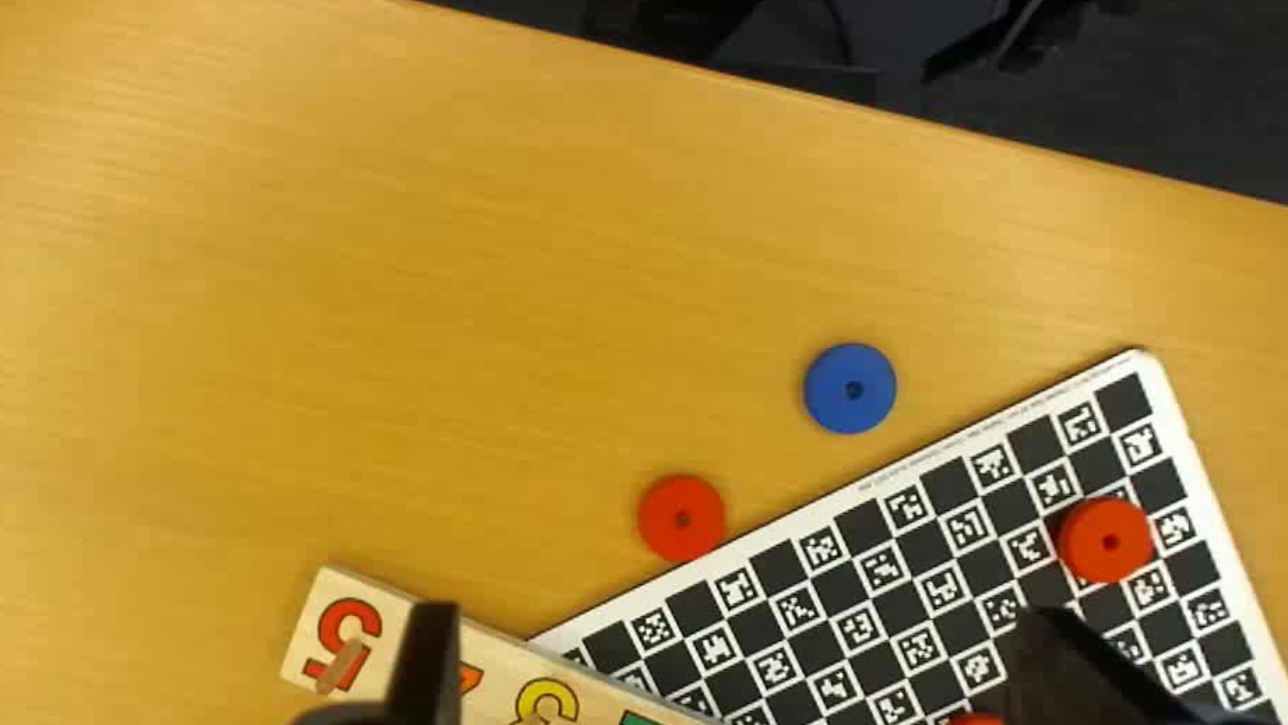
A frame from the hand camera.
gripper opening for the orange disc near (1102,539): 4 centimeters
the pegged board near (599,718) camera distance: 44 centimeters
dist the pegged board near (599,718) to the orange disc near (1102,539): 23 centimeters
